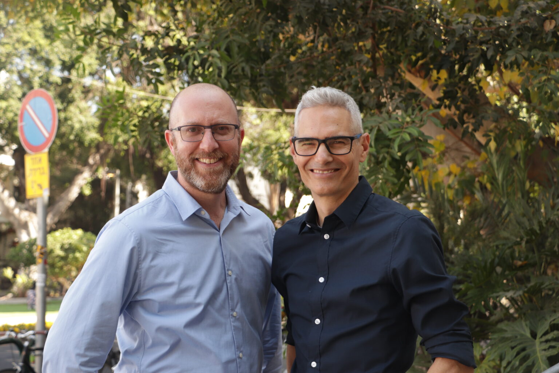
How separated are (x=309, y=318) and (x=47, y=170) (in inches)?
155

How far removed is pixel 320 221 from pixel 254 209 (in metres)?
0.55

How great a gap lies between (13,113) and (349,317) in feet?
69.3

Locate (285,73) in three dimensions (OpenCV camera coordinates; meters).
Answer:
(0.05, -0.96, 4.89)

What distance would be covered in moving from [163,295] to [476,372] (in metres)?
2.60

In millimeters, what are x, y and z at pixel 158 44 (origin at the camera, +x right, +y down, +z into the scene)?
(-966, -1134, 4598)

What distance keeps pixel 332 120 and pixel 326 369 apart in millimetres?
887

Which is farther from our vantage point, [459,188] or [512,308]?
[459,188]

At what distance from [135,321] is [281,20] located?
2805 mm

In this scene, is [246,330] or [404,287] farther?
[246,330]

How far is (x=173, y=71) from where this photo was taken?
5.01 m

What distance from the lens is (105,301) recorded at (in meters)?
2.03

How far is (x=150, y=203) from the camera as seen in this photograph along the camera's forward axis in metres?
2.29

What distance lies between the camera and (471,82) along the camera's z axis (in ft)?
15.8

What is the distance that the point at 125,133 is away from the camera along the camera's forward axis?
16.8 ft

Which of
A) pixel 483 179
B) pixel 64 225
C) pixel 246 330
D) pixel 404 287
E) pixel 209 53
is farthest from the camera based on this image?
pixel 64 225

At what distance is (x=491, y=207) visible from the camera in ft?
15.3

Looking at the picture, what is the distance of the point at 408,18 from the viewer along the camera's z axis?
417 cm

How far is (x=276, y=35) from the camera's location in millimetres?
4355

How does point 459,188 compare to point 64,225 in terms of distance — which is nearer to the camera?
point 459,188

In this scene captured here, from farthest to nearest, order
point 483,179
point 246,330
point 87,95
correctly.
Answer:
1. point 87,95
2. point 483,179
3. point 246,330

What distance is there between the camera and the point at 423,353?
4.02 metres

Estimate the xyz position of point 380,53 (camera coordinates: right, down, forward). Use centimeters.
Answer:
(82, -108, 468)
